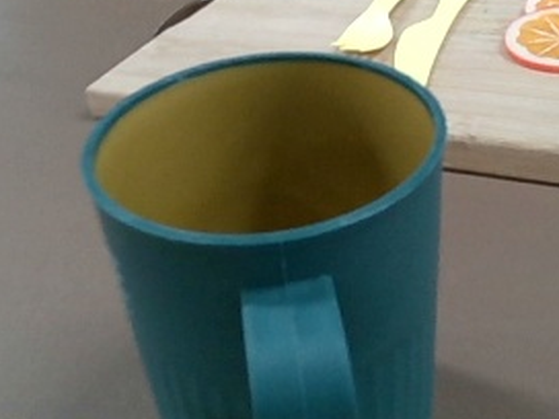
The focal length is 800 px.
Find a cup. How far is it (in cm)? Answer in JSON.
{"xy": [262, 185], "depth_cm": 23.1}
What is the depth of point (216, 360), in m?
0.169
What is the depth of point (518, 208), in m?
0.310
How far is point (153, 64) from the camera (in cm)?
42.0
